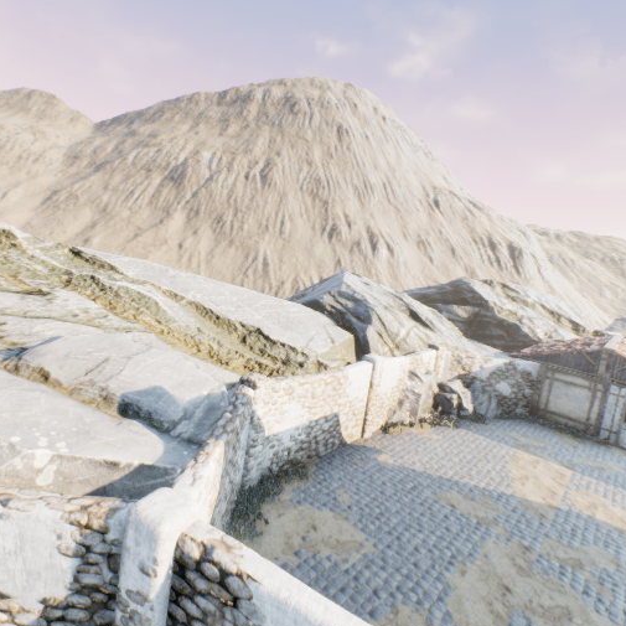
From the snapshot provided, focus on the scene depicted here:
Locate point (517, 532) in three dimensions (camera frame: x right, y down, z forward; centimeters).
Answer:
(567, 607, 1166)

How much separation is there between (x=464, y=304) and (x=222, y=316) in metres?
25.7

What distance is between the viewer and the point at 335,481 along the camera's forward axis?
12.6 m

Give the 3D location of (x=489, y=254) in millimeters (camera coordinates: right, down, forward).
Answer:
(26814, -9112, 61884)

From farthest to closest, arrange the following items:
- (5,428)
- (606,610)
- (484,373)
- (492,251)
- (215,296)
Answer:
(492,251) → (484,373) → (215,296) → (606,610) → (5,428)

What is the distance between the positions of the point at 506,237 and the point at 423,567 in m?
67.2

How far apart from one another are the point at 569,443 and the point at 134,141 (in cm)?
7870

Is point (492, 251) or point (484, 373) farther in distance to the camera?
point (492, 251)

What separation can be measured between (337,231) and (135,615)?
2057 inches

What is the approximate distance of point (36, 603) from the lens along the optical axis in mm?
5240

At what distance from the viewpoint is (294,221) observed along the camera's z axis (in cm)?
5556

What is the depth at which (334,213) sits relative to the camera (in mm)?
57920

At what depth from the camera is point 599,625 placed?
8.92m

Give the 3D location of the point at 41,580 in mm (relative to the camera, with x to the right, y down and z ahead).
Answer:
(-3577, 3506, 5195)

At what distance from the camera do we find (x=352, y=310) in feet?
72.2

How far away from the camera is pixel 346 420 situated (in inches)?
590

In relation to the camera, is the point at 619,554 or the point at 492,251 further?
the point at 492,251

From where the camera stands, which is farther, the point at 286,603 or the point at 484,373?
the point at 484,373

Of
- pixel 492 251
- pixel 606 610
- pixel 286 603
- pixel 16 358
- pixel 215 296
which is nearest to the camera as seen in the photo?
pixel 286 603

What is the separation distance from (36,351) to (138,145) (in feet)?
237

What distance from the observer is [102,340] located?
941 centimetres

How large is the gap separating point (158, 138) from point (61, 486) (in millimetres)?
76562

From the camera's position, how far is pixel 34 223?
4923cm
